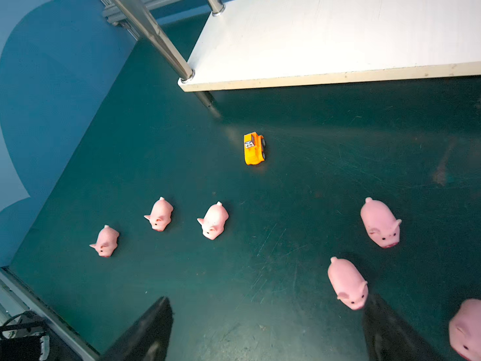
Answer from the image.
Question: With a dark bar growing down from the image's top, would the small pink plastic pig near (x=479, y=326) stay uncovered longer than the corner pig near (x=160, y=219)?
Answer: Yes.

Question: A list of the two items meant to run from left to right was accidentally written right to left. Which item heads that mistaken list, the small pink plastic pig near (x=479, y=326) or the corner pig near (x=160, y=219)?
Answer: The small pink plastic pig.

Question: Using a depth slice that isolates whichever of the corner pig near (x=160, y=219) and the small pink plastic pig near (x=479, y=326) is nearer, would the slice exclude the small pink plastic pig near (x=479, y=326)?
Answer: No.

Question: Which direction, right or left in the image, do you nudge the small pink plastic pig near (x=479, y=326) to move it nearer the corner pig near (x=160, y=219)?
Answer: Left.

